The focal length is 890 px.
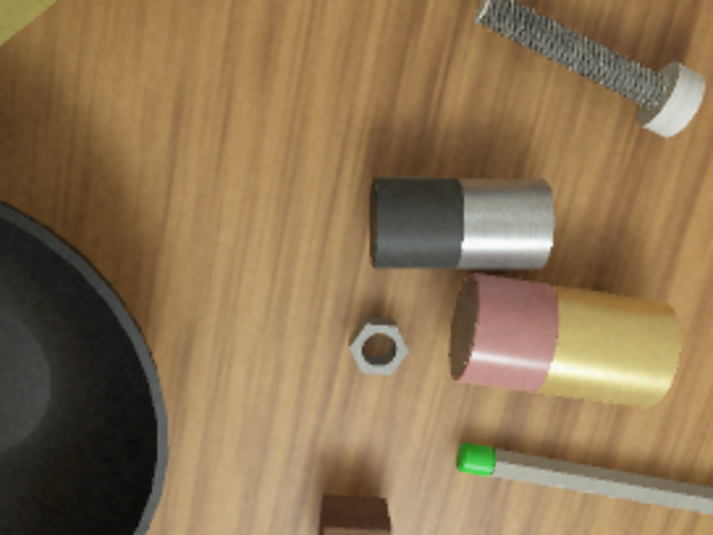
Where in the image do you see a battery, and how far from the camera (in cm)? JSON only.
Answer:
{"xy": [460, 221], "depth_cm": 25.1}

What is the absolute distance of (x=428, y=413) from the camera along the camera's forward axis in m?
0.292

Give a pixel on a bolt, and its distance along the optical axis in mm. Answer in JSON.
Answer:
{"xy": [591, 61], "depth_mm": 256}

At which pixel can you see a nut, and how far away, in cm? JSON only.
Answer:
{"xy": [389, 357], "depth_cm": 28.1}

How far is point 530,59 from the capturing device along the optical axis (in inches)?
10.50

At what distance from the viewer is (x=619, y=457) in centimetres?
30.1

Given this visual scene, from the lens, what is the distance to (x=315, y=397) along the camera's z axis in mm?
288

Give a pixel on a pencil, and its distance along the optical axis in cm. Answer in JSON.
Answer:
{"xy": [604, 481], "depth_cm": 29.2}

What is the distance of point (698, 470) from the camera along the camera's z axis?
11.97 inches
